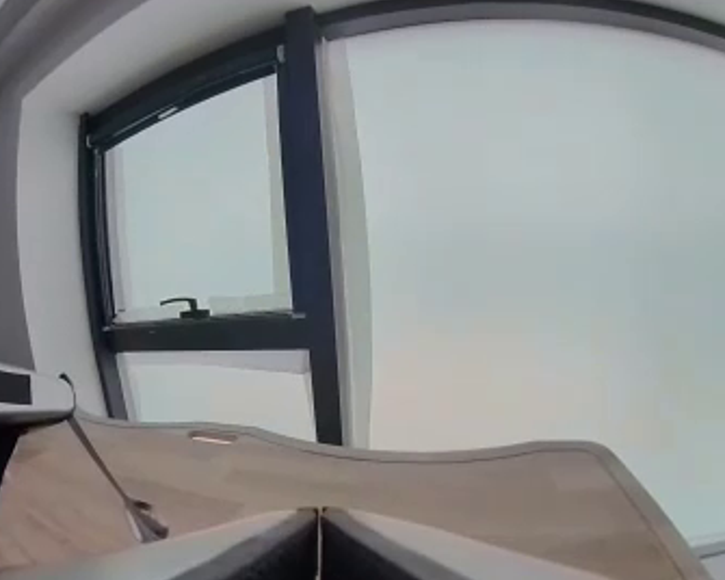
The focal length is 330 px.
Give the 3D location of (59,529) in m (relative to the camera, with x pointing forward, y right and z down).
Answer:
(0.235, -0.379, 0.289)

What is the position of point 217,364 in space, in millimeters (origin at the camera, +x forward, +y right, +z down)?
(978, -473, 237)

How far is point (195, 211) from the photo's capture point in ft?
3.251

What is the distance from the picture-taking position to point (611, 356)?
30.28 inches

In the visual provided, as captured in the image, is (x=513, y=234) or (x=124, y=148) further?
(x=124, y=148)

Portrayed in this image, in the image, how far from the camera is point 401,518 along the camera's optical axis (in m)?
0.319

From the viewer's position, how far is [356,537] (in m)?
0.076

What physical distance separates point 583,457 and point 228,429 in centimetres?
62.9

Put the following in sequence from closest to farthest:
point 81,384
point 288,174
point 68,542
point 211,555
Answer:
point 211,555
point 68,542
point 288,174
point 81,384

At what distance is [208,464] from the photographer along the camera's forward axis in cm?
43.3

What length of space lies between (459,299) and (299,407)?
557 millimetres

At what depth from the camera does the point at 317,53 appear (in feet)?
2.668

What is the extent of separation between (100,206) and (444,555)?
1.456 m

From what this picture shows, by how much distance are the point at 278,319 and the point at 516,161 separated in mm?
753

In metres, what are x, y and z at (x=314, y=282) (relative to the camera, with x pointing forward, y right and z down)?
(0.812, -0.118, -0.020)

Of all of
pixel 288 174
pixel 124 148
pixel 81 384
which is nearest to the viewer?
pixel 288 174

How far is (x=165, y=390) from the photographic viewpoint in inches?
40.74

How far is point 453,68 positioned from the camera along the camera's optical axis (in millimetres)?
837

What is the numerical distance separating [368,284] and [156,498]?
27.59 inches

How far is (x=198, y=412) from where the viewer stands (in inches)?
39.57

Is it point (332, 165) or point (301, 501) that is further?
point (332, 165)

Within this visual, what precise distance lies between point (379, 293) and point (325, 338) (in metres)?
0.196

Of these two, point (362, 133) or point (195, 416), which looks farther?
point (195, 416)
